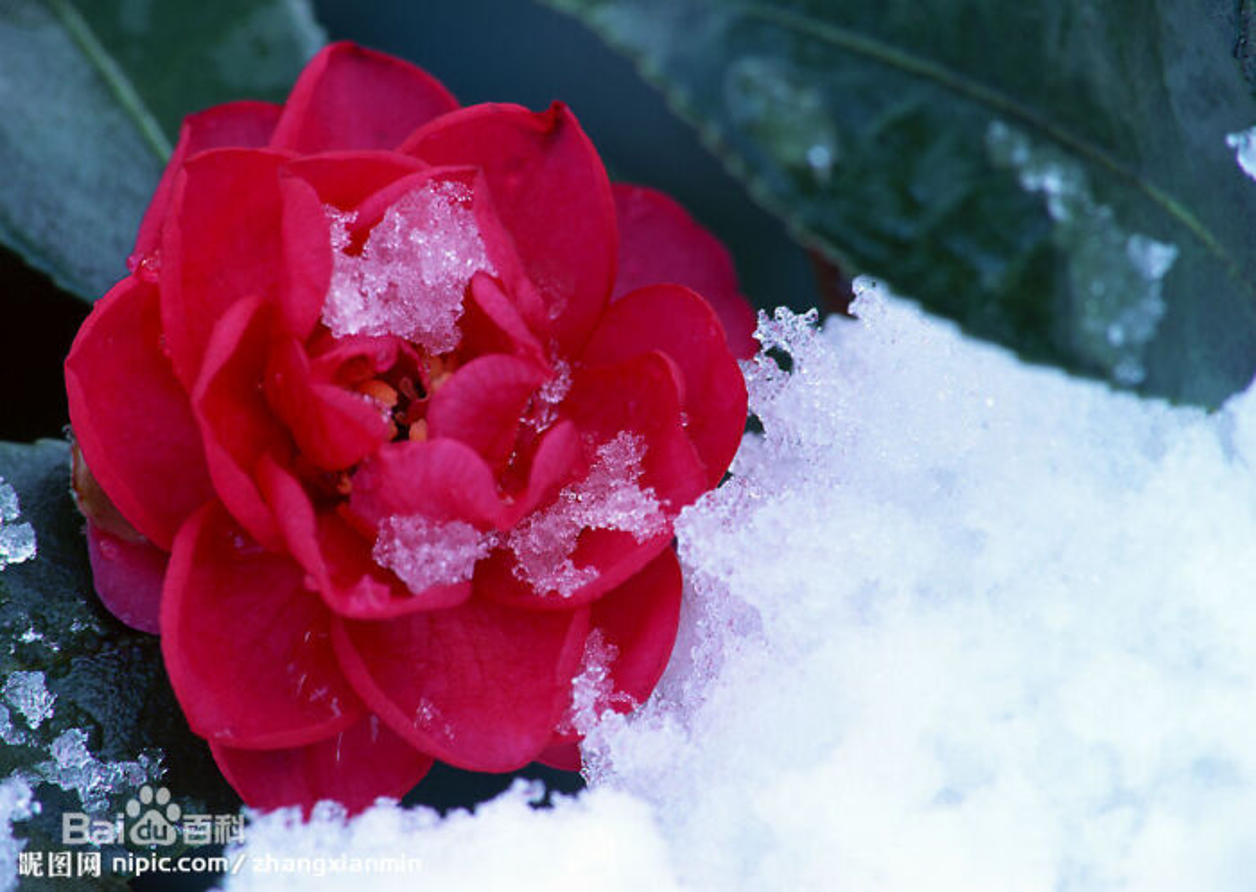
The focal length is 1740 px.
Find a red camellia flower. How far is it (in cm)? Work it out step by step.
Location: (401, 431)
Endpoints: (347, 803), (449, 97)
Span in the image = √((449 - 347)² + (803 - 97)²) = 713 px
Real span ≈ 6.8 cm
Depth = focal length · real span / span in the image = 1740 · 6.8 / 713 = 16.6 cm
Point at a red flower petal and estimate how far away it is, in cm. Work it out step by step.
Location: (137, 415)
Endpoints: (108, 293), (165, 548)
Span in the image = √((165 - 108)² + (548 - 293)²) = 261 px
Real span ≈ 2.5 cm
Depth = focal length · real span / span in the image = 1740 · 2.5 / 261 = 16.7 cm
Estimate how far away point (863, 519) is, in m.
0.179
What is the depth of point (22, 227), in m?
0.213
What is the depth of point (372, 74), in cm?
18.4
